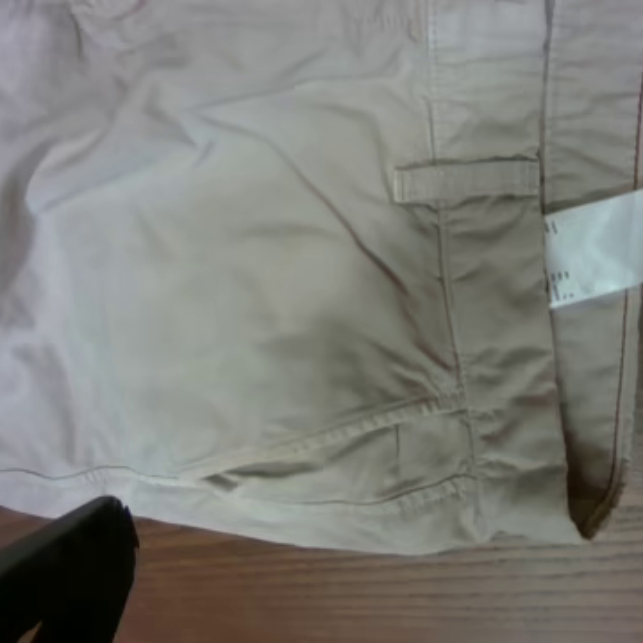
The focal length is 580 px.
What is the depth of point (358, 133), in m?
0.233
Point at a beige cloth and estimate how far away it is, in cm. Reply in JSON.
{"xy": [192, 297], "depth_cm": 27.4}
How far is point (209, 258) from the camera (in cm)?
26.6
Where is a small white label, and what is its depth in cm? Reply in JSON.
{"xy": [601, 238], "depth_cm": 22.6}
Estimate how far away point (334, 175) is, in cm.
24.1
